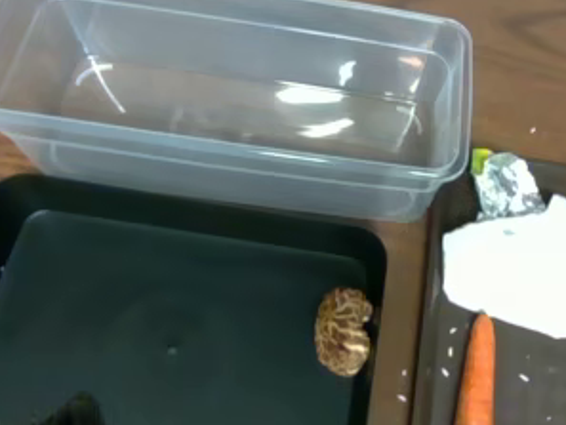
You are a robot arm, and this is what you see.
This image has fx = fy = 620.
Q: Give the depth of pixel (460, 385) relative to the camera. Measure in centimeters. A rough figure will do. Answer in JSON.
A: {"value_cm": 42}
Q: Compare the depth of pixel (338, 166) and pixel (80, 201); which is closer to the camera? Answer in JSON.
A: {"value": "pixel (338, 166)"}
Q: Estimate the distance that separates pixel (338, 166) and pixel (307, 12). Measure in centimeters. A rough figure will do. Answer in JSON.
A: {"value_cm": 14}
Q: Would pixel (185, 63) be more than 20 centimetres from the camera in this shot? Answer in JSON.
A: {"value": true}
Q: What distance separates pixel (460, 385) from pixel (565, 183)? Measure in centimeters. A rough figure will do. Answer in JSON.
A: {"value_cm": 19}
